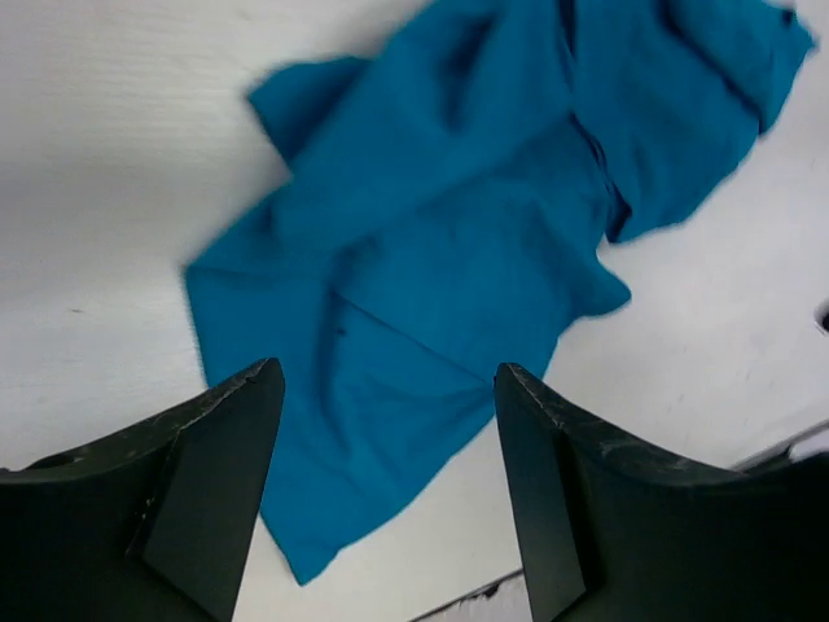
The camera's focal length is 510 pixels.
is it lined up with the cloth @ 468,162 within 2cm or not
no
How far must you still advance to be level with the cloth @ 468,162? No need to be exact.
The cloth @ 468,162: 10cm.
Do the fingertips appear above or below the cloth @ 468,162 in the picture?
The fingertips appear below the cloth @ 468,162 in the picture.
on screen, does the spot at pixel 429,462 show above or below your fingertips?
The spot at pixel 429,462 appears below the fingertips in the image.
